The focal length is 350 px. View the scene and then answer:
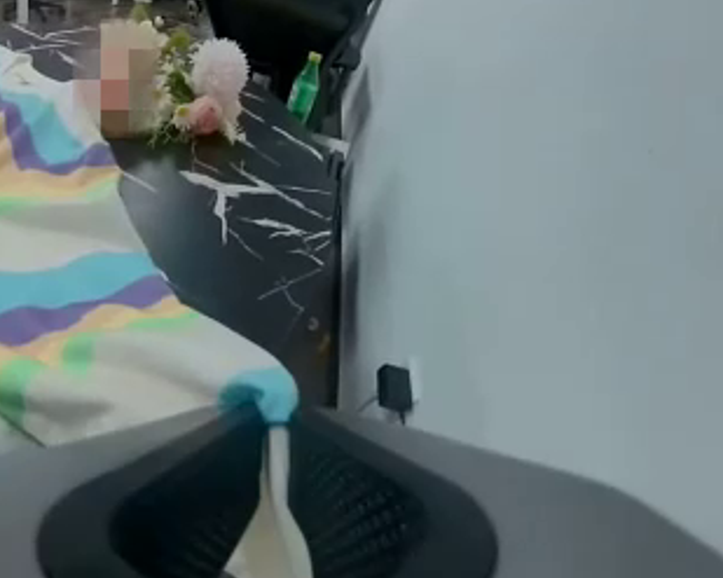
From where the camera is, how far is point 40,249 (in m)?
0.146

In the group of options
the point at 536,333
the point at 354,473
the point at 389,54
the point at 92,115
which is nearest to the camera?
the point at 354,473

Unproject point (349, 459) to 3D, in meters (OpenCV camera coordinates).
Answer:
(-0.002, 0.044, 0.089)

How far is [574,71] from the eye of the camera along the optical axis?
0.404 m

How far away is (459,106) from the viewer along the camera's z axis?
2.318 feet

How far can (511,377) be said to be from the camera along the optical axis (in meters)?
0.426

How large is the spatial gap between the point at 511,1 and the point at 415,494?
0.826m

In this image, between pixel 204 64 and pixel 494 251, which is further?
pixel 494 251

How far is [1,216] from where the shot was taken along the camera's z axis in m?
0.143

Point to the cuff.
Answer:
(265,398)

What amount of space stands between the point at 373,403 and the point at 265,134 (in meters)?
0.560

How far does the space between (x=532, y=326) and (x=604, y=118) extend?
0.252 meters

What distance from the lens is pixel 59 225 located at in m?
0.160

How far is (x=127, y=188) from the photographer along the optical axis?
0.232 m

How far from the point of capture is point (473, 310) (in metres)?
0.530

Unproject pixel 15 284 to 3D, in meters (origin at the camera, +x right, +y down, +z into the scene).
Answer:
(-0.173, 0.005, 0.127)

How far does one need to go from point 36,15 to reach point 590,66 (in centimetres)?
428.3

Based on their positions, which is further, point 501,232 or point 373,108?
point 373,108
